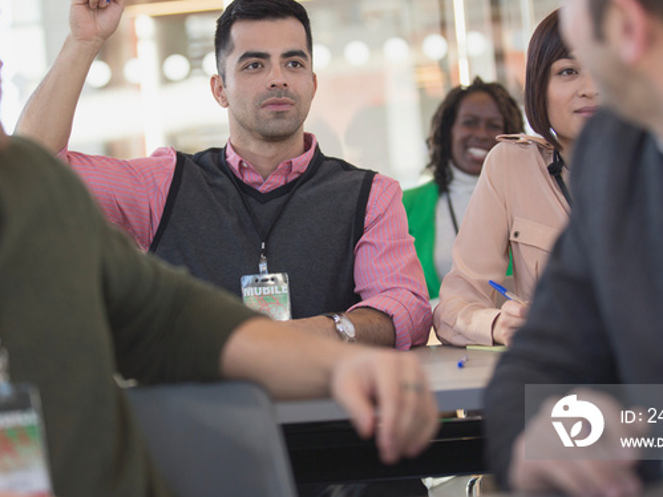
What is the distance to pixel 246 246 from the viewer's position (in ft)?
9.22

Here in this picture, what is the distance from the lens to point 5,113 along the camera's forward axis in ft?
19.6

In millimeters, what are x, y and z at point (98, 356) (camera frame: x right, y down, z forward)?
(-317, 147, 1343)

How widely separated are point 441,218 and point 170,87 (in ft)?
8.58

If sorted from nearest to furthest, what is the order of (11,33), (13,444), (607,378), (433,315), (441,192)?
1. (13,444)
2. (607,378)
3. (433,315)
4. (441,192)
5. (11,33)

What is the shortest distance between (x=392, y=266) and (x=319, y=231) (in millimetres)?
233

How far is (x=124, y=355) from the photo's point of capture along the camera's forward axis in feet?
5.06

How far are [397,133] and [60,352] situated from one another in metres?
5.13

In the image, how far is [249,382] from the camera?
1.43 meters

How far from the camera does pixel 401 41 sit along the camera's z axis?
6.26 m

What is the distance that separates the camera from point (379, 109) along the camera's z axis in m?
6.29

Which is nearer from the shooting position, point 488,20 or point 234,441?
point 234,441

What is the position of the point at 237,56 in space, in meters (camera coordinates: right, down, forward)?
(-0.31, -0.63, 3.20)

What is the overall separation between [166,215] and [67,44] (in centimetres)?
55

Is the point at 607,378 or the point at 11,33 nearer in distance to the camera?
the point at 607,378

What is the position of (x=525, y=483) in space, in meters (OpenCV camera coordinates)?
(0.22, 0.26, 1.12)

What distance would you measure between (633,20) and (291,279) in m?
1.75

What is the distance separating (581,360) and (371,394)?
292 mm

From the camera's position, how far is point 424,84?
6.27 metres

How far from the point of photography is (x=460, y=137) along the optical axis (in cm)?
450

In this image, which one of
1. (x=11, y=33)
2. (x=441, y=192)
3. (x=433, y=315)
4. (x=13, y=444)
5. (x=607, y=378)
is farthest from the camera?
(x=11, y=33)

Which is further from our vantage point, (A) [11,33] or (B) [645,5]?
(A) [11,33]

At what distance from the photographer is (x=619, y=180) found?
1303 mm
